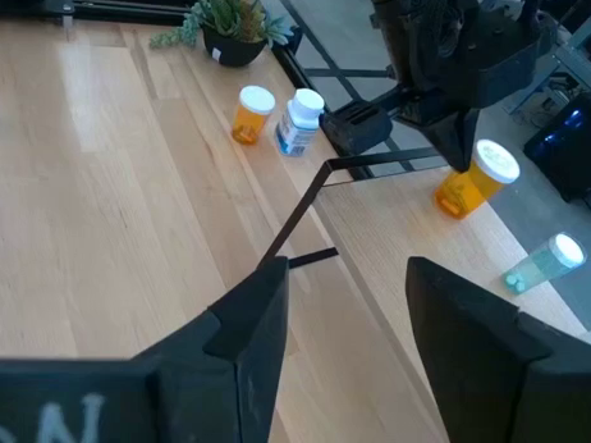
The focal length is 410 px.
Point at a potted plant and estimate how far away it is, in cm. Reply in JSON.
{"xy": [241, 27], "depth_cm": 58.3}
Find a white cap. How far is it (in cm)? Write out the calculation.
Location: (257, 99)
Endpoints: (241, 91), (273, 107)
Size in pixels = √((273 − 241)² + (107 − 91)²) = 36 px
True size ≈ 4.5 cm
Depth = focal length × true size ÷ size in pixels = 410 × 4.5 ÷ 36 = 51.2 cm
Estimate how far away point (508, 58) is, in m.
0.248
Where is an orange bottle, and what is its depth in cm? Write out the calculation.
Location: (467, 187)
Endpoints: (449, 214), (505, 150)
Size in pixels = √((505 − 449)² + (214 − 150)²) = 85 px
True size ≈ 7.5 cm
Depth = focal length × true size ÷ size in pixels = 410 × 7.5 ÷ 85 = 36.2 cm
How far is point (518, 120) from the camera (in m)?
3.051
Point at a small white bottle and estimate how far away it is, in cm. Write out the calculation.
Location: (297, 127)
Endpoints: (285, 153), (313, 91)
Size in pixels = √((313 − 285)² + (153 − 91)²) = 68 px
True size ≈ 9.1 cm
Depth = focal length × true size ÷ size in pixels = 410 × 9.1 ÷ 68 = 54.9 cm
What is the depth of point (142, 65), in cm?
57.6
